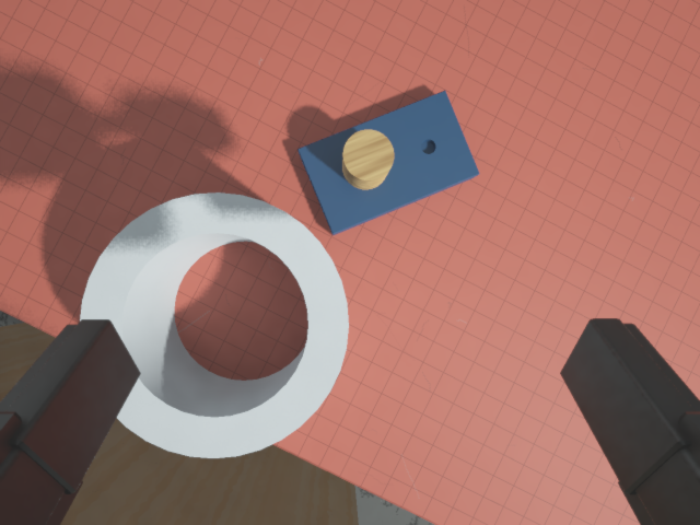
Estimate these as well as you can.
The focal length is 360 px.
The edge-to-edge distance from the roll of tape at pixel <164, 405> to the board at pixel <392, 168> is 0.008 m.
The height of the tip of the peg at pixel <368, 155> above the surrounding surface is 0.020 m.
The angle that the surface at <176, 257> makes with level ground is 90°.
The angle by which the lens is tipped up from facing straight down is 2°.
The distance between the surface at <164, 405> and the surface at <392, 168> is 0.153 m.
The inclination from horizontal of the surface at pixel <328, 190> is 0°.
